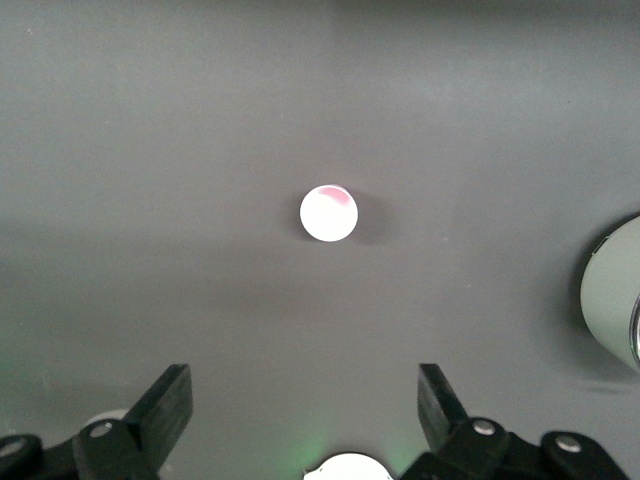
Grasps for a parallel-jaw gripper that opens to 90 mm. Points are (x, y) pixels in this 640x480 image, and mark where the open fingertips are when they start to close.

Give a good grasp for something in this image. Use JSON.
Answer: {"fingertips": [[300, 203], [358, 215]]}

